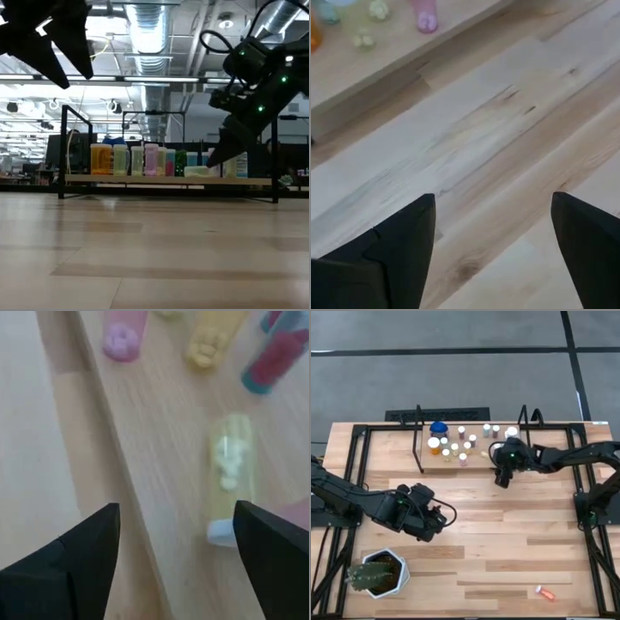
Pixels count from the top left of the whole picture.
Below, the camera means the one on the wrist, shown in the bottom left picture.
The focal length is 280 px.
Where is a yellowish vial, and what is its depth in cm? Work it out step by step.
Location: (229, 474)
Edges: (210, 479), (254, 480)
Apparent size = sqrt((254 - 210)**2 + (480 - 479)**2) = 44 px
Actual size ~ 2.5 cm
Depth = focal length * actual size / apparent size = 280 * 2.5 / 44 = 15.9 cm
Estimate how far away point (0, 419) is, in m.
0.19
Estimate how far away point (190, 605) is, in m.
0.12
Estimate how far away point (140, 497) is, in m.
0.14
